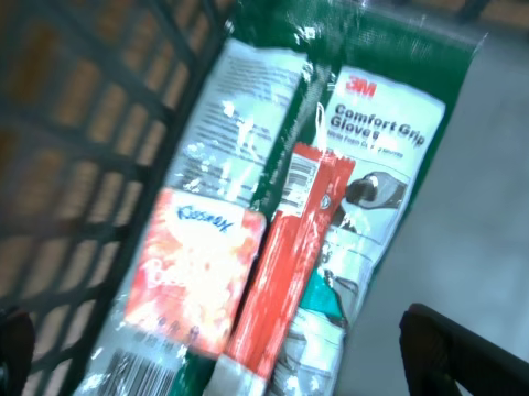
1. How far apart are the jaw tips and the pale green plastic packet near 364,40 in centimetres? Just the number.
17.4
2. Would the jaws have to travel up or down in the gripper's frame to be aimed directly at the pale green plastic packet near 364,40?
up
